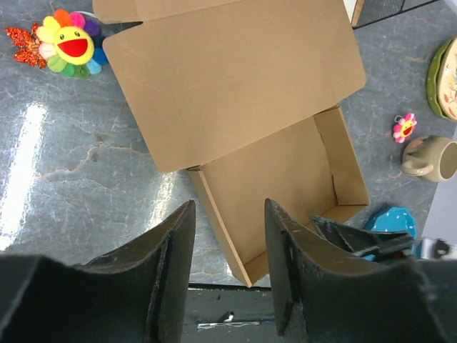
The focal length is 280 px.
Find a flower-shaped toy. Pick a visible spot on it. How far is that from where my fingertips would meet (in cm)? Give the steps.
Where the fingertips would meet: pixel (229, 207), depth: about 14.9 cm
Flower-shaped toy: pixel (405, 125), depth: about 60.6 cm
Ahead = object depth - fingertip depth = 60.6 - 14.9 = 45.7 cm
Right of the fingertips: about 37.9 cm
Down from the fingertips: about -12.2 cm
Total distance = sqrt(ahead^2 + right^2 + down^2) = sqrt(45.7^2 + 37.9^2 + (-12.2)^2) = 60.6 cm
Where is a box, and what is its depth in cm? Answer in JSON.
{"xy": [232, 83], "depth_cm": 34.4}
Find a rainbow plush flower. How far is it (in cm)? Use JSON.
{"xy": [67, 35], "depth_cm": 30.4}
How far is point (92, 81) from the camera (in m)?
0.341
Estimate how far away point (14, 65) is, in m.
0.304
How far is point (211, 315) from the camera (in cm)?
47.4
